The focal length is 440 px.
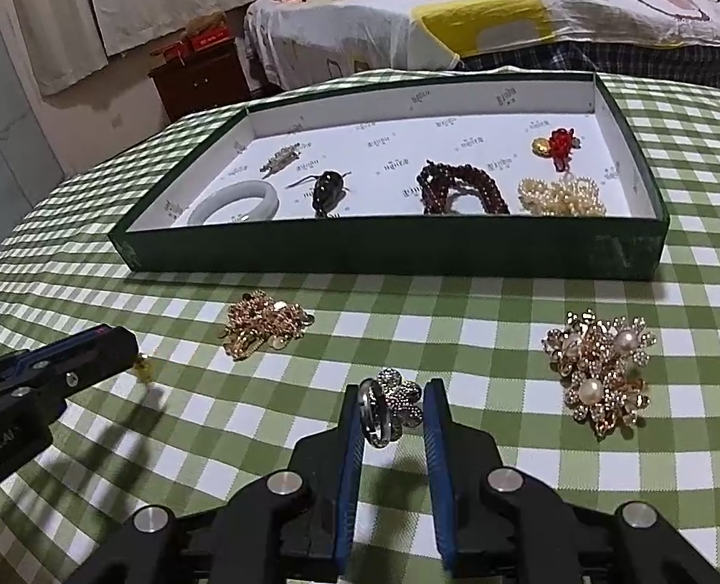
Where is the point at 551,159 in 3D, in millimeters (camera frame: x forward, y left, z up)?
(261, -125, 88)

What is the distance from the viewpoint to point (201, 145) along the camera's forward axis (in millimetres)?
353

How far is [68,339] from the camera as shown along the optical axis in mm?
159

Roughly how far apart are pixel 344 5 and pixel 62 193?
593 millimetres

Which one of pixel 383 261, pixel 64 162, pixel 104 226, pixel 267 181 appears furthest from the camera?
pixel 64 162

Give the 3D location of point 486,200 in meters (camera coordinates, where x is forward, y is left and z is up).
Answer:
(0.231, -0.069, 0.050)

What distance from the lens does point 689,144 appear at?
247 mm

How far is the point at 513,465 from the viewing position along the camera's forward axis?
132mm

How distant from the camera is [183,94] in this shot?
193.0 cm

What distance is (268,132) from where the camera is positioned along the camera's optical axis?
41.3cm

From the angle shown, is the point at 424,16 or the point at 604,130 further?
the point at 424,16

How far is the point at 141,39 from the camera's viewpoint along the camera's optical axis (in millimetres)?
1872

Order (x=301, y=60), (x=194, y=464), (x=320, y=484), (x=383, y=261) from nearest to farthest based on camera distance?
(x=320, y=484), (x=194, y=464), (x=383, y=261), (x=301, y=60)

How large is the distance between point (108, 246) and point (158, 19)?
226.3 centimetres

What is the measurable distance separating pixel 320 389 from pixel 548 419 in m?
0.090

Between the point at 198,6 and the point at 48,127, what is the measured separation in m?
1.136

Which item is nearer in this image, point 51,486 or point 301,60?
point 51,486

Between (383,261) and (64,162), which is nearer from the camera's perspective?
(383,261)

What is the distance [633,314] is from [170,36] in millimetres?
2584

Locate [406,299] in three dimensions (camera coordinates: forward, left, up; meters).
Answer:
(0.203, -0.022, -0.003)

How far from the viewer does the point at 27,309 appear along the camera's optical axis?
12.01 inches

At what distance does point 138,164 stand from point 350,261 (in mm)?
419

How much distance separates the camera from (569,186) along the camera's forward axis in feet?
0.675
